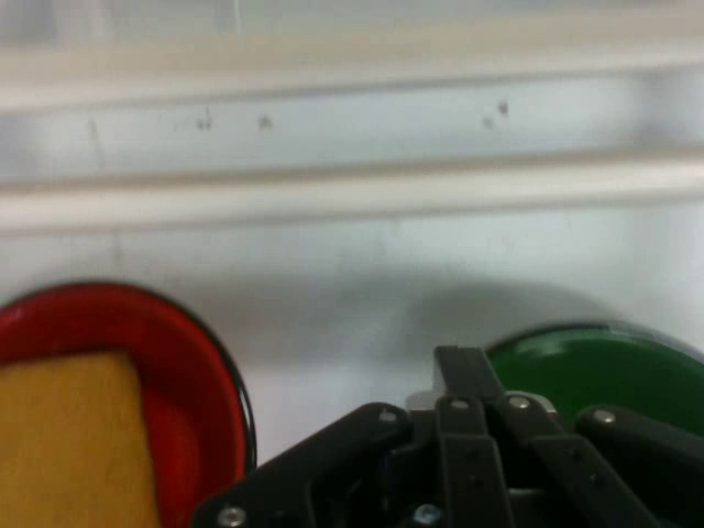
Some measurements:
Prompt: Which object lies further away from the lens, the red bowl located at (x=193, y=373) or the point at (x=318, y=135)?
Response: The point at (x=318, y=135).

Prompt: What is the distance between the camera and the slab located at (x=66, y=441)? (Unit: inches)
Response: Roughly 11.1 inches.

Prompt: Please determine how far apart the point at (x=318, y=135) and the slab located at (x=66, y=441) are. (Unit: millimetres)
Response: Roughly 197 millimetres.

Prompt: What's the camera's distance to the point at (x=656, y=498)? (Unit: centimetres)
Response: Roughly 12.6 centimetres.

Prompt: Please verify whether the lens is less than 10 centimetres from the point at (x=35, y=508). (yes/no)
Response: No.

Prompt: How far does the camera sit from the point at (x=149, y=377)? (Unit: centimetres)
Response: Roughly 32.2 centimetres.

